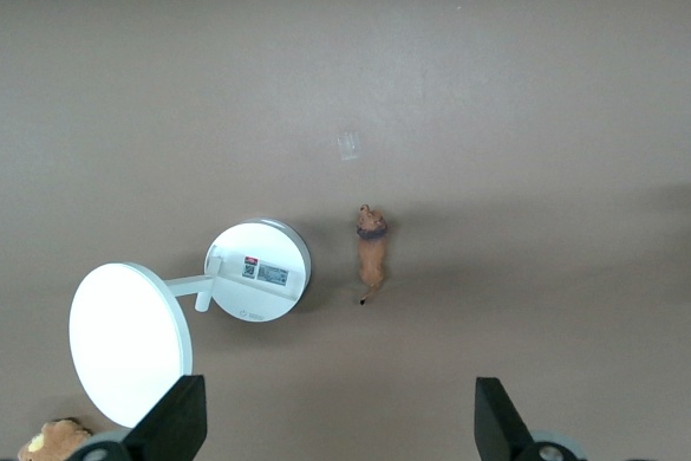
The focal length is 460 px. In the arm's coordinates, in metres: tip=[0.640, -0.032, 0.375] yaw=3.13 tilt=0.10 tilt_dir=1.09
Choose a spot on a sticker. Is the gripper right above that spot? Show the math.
Sticker: at (268, 273)
Where the gripper would land: (374, 221)
Gap right in the picture ≈ -0.124 m
Gap up in the picture ≈ -0.066 m
Picture right, in the arm's axes = (cos(yaw), sin(yaw)) = (cos(3.13), sin(3.13)) = (-1.000, 0.012)
Picture up, in the arm's axes = (-sin(yaw), cos(yaw)) = (-0.012, -1.000)
Move = gap right * picture right + gap up * picture up = -0.124 * (-1.000, 0.012) + (-0.066) * (-0.012, -1.000) = (0.125, 0.065) m
Target = tip + move = (0.640, -0.032) + (0.125, 0.065) = (0.765, 0.033) m
Distance to move = sqrt(0.125^2 + 0.065^2) = 0.141 m
Lined up (within 0.02 m)? 0.141 >= 0.02, so no
